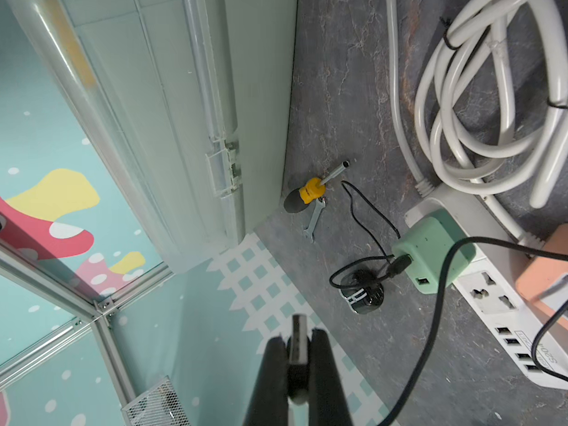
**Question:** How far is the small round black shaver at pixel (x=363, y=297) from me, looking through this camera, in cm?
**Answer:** 42.5 cm

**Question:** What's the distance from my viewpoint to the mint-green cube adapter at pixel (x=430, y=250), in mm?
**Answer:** 216 mm

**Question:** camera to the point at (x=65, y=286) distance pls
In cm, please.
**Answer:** 66.7 cm

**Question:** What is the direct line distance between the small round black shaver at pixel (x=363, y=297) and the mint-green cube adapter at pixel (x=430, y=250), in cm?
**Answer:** 22.5 cm

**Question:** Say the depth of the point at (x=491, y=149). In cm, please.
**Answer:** 18.9 cm

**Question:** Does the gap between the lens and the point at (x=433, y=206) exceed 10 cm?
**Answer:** yes

